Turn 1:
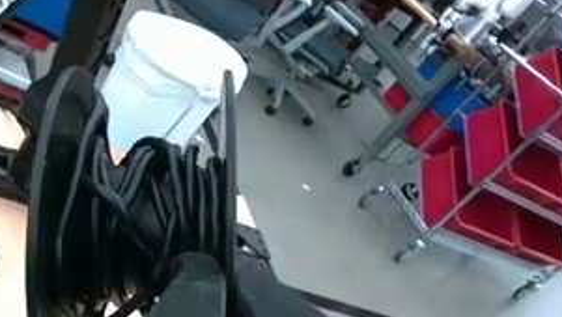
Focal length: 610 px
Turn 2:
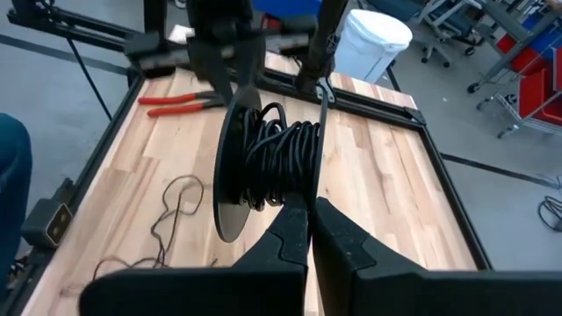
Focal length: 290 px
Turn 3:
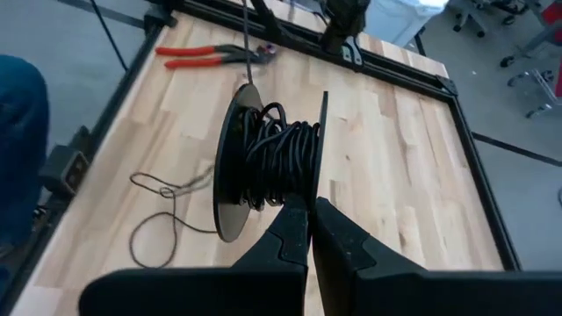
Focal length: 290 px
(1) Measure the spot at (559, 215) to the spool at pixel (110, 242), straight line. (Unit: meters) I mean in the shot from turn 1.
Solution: roughly 3.76 m
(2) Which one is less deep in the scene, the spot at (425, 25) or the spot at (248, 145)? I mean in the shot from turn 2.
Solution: the spot at (248, 145)
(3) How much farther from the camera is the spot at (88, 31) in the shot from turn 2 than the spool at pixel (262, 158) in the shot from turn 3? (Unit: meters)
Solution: 0.50 m
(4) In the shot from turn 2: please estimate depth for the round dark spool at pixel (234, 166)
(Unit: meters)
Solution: roughly 0.12 m
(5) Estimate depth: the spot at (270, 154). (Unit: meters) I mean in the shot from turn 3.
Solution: roughly 0.12 m
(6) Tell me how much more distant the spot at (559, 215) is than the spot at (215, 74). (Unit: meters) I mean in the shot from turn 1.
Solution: roughly 1.66 m
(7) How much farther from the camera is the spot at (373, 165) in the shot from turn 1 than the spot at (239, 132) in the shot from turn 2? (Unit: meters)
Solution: 3.92 m
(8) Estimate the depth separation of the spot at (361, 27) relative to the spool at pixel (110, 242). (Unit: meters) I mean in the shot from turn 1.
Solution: roughly 3.76 m
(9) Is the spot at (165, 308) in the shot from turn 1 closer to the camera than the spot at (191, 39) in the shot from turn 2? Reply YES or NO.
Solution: YES
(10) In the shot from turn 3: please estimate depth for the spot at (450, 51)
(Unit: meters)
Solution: roughly 2.69 m
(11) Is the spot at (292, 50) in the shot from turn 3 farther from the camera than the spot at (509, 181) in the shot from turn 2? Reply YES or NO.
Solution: NO
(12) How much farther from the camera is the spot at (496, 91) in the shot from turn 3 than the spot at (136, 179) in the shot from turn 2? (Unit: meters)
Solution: 2.14 m
